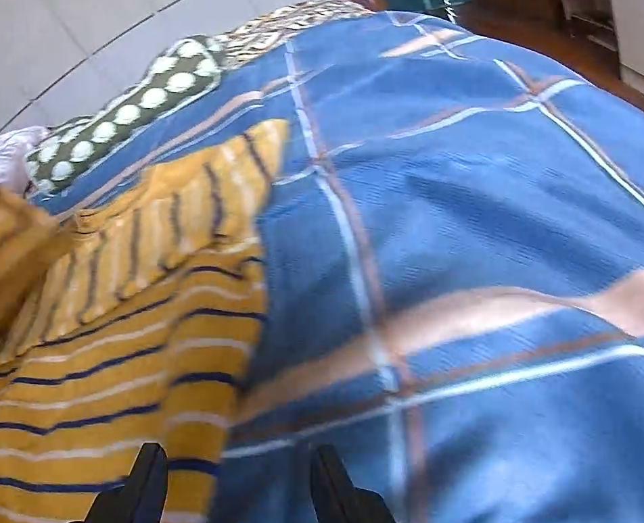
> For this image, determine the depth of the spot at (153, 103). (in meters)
approx. 0.613 metres
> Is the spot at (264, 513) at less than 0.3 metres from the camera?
yes
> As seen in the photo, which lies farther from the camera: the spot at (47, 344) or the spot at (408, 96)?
the spot at (408, 96)
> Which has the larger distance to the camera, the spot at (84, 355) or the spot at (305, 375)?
the spot at (84, 355)
